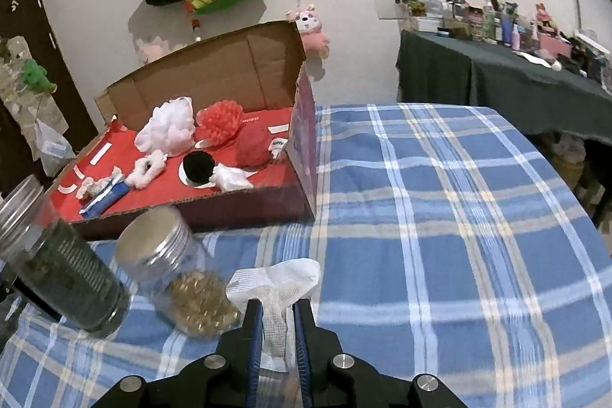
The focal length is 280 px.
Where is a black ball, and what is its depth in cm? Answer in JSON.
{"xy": [198, 163], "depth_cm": 27.2}
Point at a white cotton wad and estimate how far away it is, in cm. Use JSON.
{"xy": [168, 131], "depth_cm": 32.7}
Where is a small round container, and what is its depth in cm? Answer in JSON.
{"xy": [173, 270], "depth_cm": 12.0}
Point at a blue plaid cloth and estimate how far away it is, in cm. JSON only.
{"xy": [465, 266], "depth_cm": 14.7}
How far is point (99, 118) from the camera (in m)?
1.383
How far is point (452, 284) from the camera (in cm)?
14.2
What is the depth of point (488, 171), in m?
0.197
